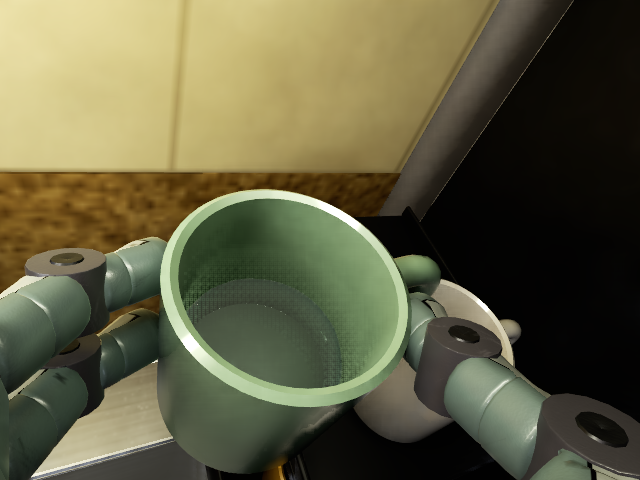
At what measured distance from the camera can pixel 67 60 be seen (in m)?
0.222

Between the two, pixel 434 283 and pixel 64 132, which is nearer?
pixel 434 283

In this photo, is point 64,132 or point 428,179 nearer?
point 64,132

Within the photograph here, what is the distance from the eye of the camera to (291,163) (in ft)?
1.105

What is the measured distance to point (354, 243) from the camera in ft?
0.443

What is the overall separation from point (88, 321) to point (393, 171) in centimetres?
33.1

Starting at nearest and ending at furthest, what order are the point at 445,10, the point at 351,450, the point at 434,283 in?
the point at 434,283 → the point at 351,450 → the point at 445,10

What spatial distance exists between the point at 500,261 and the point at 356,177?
14.1 cm

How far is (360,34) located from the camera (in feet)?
0.888

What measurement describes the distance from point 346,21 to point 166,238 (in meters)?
0.216

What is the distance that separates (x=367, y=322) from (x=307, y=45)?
0.198 metres

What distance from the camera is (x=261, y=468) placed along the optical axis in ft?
0.439

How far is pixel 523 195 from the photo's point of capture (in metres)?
0.326

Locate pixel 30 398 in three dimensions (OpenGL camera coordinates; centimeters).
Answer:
(-5.9, -3.3, -8.6)

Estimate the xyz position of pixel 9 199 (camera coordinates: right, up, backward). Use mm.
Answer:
(-200, 26, -270)

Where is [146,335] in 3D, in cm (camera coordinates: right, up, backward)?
(-4.8, -2.6, -11.7)

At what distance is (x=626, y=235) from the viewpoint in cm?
26.4

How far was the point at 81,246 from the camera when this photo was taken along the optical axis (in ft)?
1.060

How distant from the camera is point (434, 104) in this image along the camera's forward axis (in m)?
0.343

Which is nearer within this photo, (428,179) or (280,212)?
(280,212)

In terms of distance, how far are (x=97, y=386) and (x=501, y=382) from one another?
0.096 meters

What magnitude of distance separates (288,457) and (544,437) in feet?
0.270

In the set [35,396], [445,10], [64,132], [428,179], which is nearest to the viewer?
[35,396]
